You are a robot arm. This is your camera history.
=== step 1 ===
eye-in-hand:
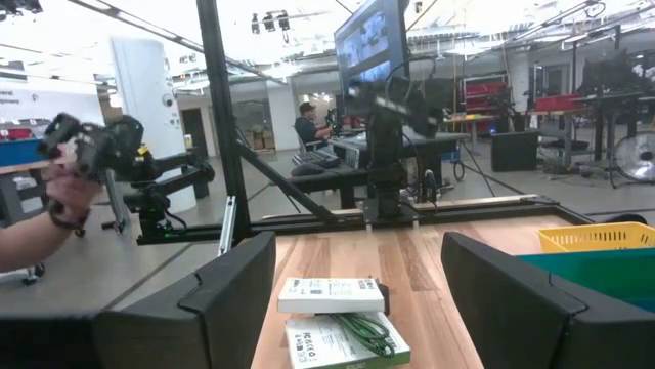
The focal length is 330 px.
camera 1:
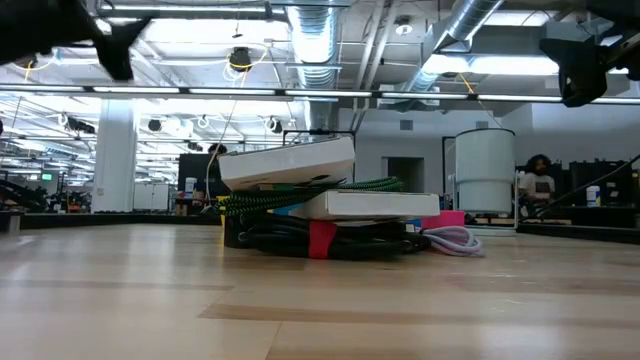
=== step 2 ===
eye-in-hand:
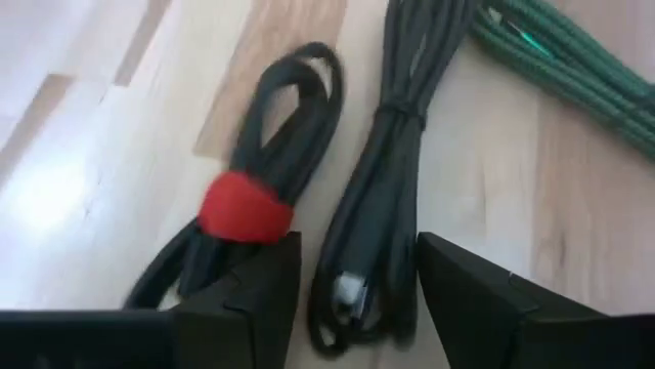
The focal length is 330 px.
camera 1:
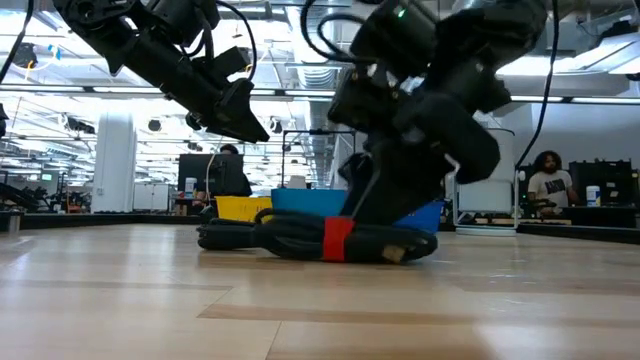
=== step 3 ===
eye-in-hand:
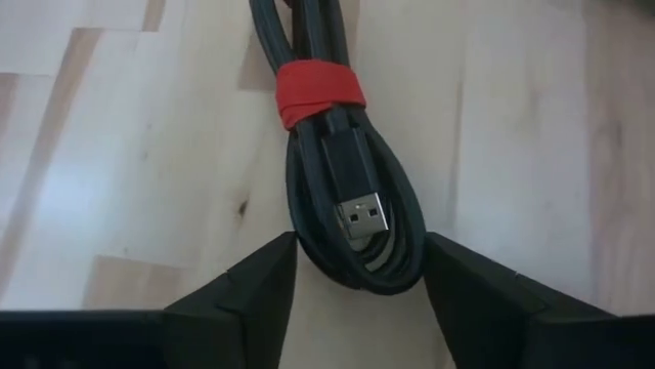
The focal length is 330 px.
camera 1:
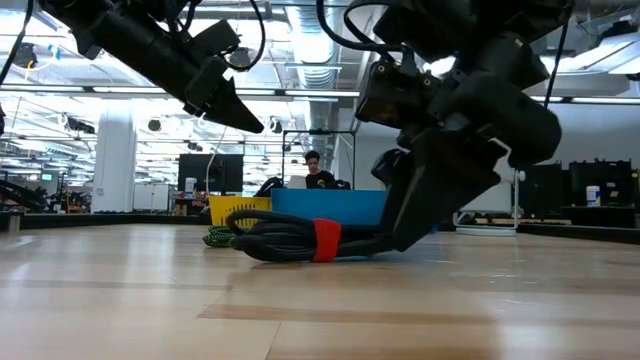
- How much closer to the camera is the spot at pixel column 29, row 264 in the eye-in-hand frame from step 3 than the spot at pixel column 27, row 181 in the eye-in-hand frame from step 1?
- 3.04 m
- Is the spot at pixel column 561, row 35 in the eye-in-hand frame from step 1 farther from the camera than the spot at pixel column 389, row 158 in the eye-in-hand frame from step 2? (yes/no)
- Yes
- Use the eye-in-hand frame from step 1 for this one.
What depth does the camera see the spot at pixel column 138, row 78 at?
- Around 3.29 m
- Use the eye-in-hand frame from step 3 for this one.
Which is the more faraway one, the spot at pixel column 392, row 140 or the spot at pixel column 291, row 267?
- The spot at pixel column 392, row 140
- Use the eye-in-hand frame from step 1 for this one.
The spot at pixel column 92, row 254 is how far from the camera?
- Around 3.29 m
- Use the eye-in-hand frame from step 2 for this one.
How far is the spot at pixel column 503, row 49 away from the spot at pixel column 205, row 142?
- Around 0.13 m
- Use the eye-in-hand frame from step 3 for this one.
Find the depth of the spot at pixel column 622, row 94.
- Around 0.12 m
